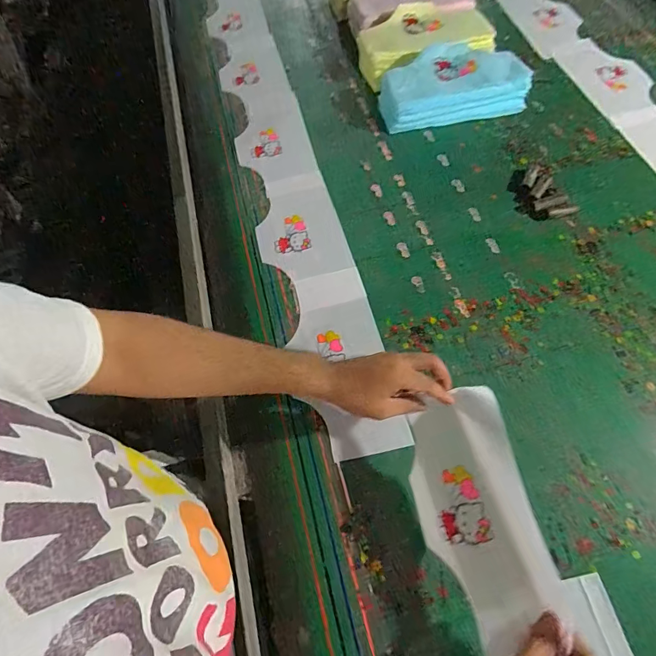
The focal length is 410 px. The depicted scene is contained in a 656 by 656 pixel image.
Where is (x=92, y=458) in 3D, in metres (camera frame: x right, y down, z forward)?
(-0.189, 0.105, 0.328)

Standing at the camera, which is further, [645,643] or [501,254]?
[501,254]

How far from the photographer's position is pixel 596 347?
2.053 feet

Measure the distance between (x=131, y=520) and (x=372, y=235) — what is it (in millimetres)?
586

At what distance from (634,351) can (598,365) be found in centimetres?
6.5

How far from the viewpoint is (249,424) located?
59.5 cm

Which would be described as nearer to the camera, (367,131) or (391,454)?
(391,454)

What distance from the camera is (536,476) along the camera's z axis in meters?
0.535

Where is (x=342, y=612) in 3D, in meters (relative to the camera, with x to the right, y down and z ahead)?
(0.017, 0.340, 0.486)

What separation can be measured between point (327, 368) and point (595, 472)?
38.9cm

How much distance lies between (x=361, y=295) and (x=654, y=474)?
1.552ft

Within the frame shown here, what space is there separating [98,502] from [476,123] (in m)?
0.958

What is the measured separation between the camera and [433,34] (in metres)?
0.955

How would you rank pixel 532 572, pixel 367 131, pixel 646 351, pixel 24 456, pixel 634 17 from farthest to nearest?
pixel 634 17, pixel 367 131, pixel 646 351, pixel 532 572, pixel 24 456

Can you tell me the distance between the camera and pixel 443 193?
0.789m

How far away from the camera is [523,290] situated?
2.231 ft

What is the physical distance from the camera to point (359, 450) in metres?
0.569

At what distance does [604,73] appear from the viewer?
95.4 centimetres

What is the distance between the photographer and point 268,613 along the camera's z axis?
1.631ft

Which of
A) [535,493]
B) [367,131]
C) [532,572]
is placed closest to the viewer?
[532,572]

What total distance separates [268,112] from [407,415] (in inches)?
33.10

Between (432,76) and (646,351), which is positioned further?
(432,76)

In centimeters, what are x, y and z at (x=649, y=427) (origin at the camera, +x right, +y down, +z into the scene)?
(44.8, 13.8, 56.8)
